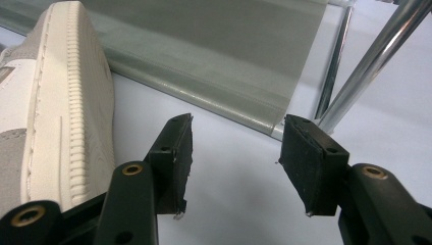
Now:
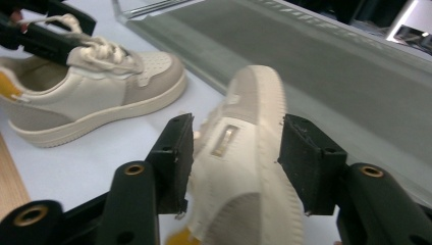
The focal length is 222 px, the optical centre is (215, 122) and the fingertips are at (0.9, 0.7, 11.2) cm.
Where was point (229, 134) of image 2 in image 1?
[2, 76]
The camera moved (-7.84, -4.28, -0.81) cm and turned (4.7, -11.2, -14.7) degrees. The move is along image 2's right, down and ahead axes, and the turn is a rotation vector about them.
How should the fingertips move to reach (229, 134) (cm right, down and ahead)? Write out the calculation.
Match in image 1: (2, 76)
Lens distortion: small
Corrected for the turn = (2, 76) rotated by (-4.7, 11.2, 14.7) degrees = (88, 60)
Shift in x = 88 - 229 = -141 px
Pixels from centre = 88 - 215 = -127 px
Depth = (focal length · move right - pixels from centre · move ahead) / shift = (222 · (-7.84) - (-127) · (-0.81)) / (-141) = (-1740.48 - 102.87) / (-141) = -1843.35 / (-141) = 13.1 cm
Right of the camera = (x - centre x) · depth / focal length = (229 - 215) · 13.1 / 222 = 0.8 cm
Down from the camera = (y - centre y) · depth / focal length = (134 - 122) · 13.1 / 222 = 0.7 cm
From the fingertips = (right, down, depth) - fingertips = (0.8, 0.7, 13.1) - (0.9, 0.7, 11.2) = (-0.1, 0.0, 1.9) cm
Would the fingertips close on that exact spot? no
